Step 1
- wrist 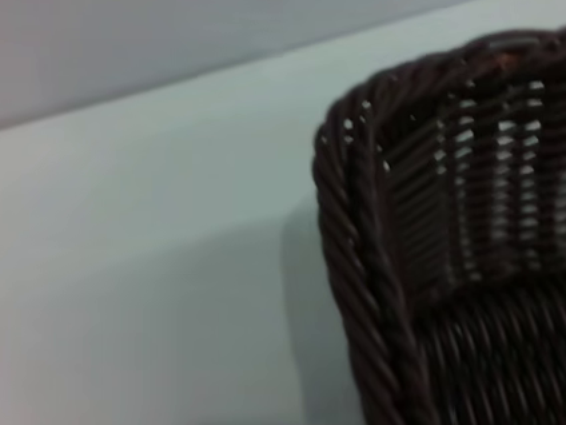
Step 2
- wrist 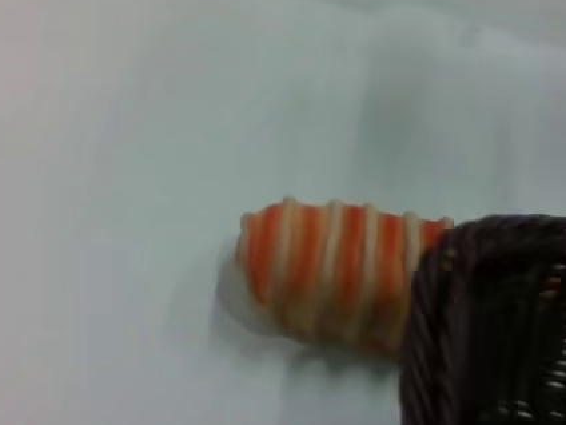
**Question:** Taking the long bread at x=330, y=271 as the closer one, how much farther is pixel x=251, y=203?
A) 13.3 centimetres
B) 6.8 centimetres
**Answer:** B

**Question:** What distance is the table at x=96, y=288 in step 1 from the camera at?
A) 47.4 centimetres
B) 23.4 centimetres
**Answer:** A

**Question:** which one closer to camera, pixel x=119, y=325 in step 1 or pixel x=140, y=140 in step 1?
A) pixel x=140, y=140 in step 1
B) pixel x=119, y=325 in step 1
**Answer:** B

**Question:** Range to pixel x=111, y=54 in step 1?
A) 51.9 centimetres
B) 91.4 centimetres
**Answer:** A

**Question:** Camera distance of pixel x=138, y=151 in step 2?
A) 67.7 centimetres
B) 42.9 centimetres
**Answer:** B

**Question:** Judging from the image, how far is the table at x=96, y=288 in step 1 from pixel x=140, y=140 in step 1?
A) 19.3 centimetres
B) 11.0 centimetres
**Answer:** B

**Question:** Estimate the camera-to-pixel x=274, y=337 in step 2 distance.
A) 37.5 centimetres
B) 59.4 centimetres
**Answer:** A

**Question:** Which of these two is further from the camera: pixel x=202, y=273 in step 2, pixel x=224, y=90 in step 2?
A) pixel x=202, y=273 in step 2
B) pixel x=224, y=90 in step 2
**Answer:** B

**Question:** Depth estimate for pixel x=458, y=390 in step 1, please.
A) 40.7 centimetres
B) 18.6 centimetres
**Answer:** A

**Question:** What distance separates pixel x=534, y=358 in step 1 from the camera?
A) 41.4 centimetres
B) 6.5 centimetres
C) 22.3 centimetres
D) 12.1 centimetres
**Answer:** A

